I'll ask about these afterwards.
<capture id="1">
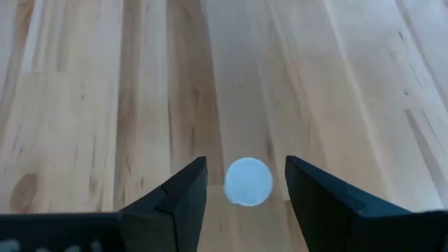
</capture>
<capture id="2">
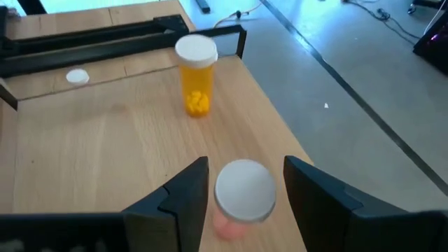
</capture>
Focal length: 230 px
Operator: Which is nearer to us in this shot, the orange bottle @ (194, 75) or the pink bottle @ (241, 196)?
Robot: The pink bottle.
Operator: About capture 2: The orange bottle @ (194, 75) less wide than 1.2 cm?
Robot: No.
